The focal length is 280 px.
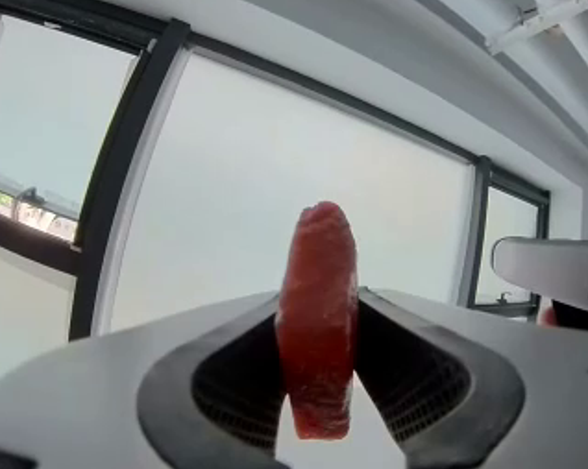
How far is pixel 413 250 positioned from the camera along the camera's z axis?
4.163ft

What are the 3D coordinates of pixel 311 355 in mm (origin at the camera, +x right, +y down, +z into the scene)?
(5, 35, 81)

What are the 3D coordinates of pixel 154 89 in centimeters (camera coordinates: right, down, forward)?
(-46.5, -44.0, 77.3)

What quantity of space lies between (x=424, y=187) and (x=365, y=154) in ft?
1.22

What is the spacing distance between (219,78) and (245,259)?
67.6 centimetres

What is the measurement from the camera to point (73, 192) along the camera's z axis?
2.935 ft

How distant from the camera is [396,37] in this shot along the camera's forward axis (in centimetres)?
74.2

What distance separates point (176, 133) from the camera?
898mm

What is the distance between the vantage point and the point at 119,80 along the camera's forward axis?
832 mm

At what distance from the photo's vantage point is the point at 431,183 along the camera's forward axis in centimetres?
126.5

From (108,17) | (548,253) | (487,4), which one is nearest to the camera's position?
(548,253)

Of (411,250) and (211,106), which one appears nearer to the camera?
(211,106)

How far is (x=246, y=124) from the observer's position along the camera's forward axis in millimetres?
967

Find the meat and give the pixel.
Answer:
[315, 316]

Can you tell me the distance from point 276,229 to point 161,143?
0.51 meters

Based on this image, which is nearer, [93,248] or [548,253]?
[548,253]

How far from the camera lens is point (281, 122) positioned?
1.01 meters

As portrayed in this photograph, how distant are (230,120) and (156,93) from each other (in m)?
0.28
